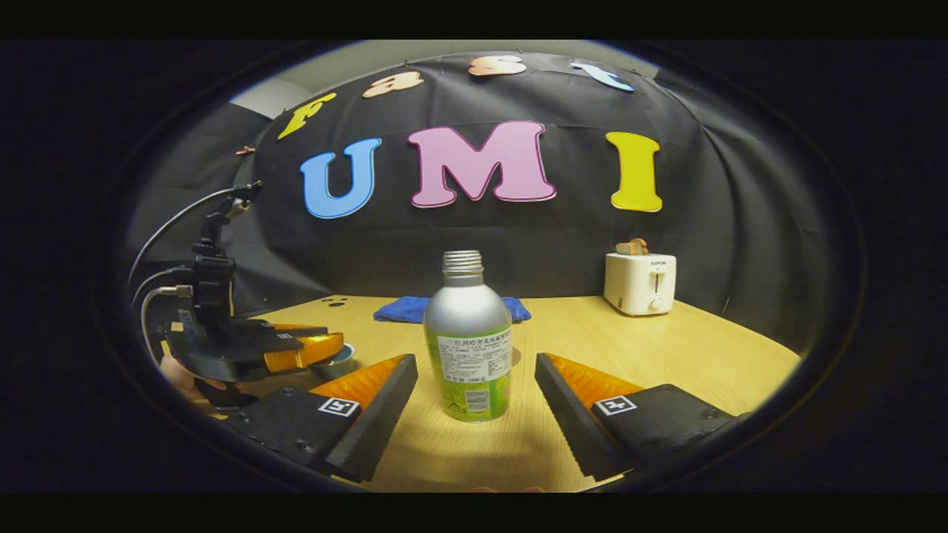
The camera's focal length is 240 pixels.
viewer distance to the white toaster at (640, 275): 41 centimetres
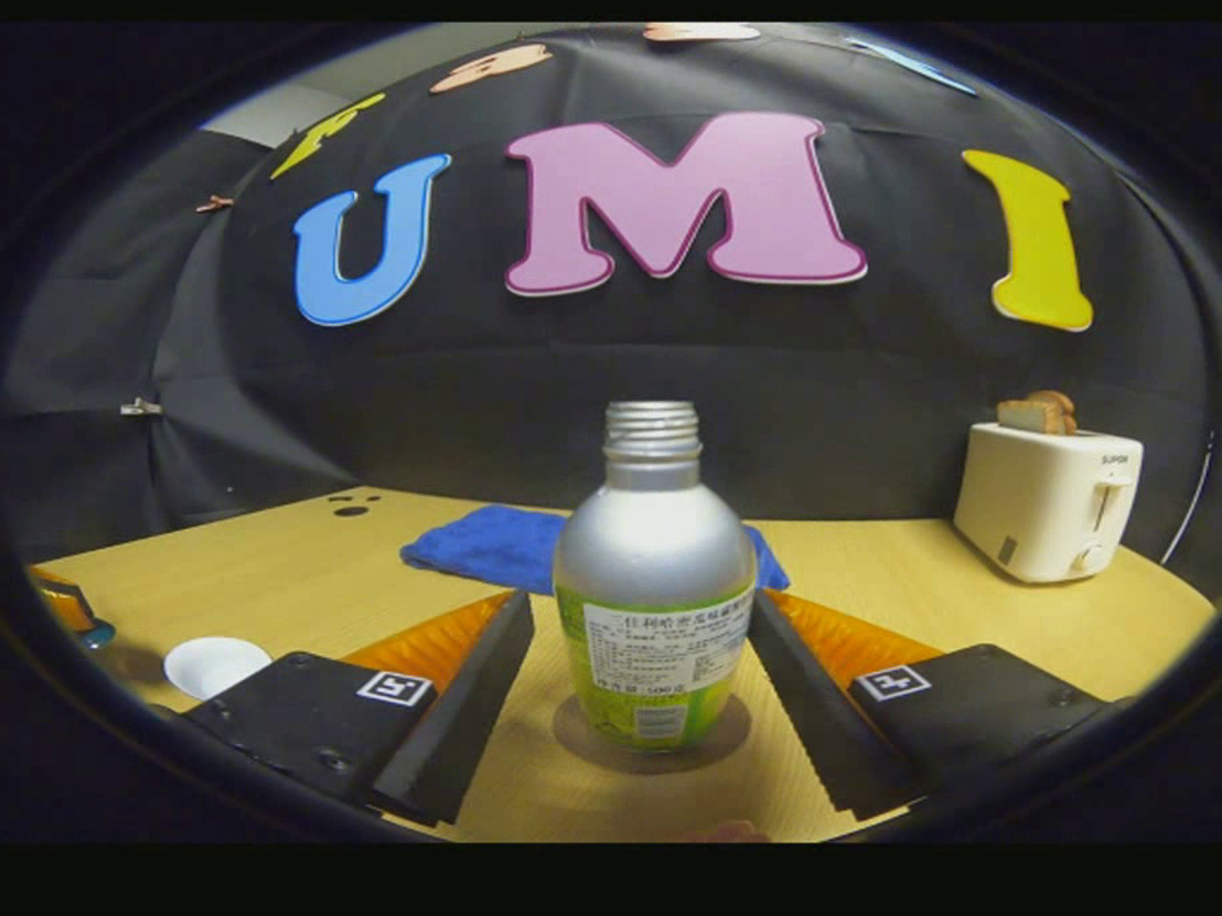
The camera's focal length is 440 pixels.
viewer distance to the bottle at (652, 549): 12 centimetres
